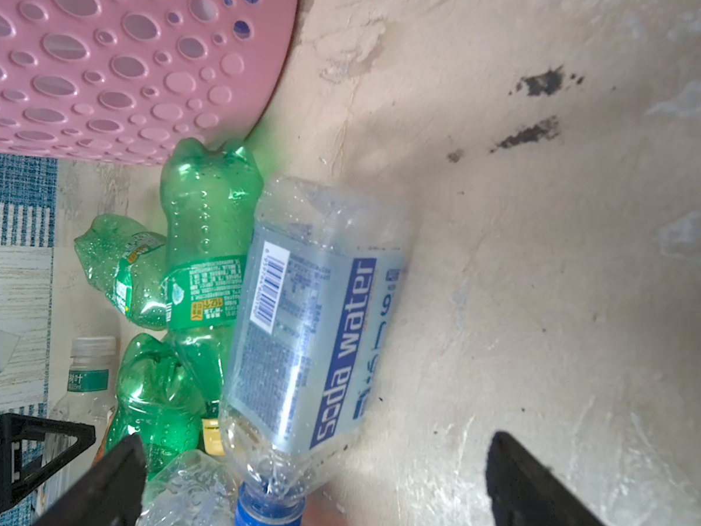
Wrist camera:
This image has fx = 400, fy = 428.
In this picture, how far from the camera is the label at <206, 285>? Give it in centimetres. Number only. 20
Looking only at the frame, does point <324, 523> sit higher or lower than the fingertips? lower
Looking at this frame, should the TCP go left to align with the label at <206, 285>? yes
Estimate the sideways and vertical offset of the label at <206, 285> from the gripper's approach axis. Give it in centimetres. 5 to the left, then 3 down
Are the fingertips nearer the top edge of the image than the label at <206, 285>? no
